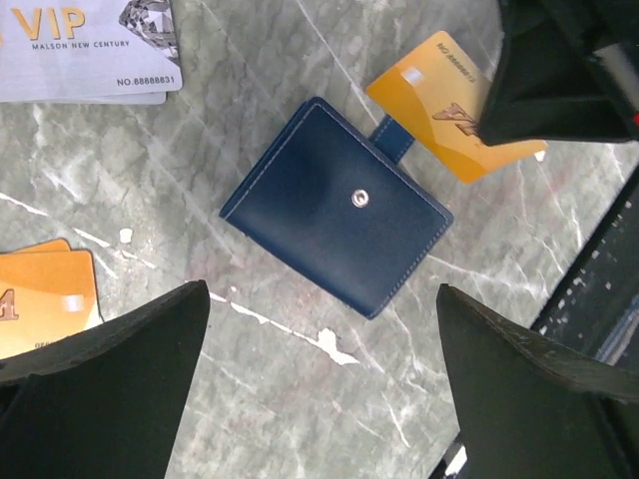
Sweeping across the picture rightward, which of the thin orange-gold card at x=429, y=92 or the wallet at x=326, y=204 gets touched last?
Answer: The thin orange-gold card.
To guide a person at the camera from the wallet at x=326, y=204 to the thin orange-gold card at x=429, y=92, do I say go left or right?
Answer: Right.
If a banner gradually covered the image from the bottom up, which of the wallet at x=326, y=204 or the thin orange-gold card at x=429, y=92 would be hidden first?
Answer: The wallet.
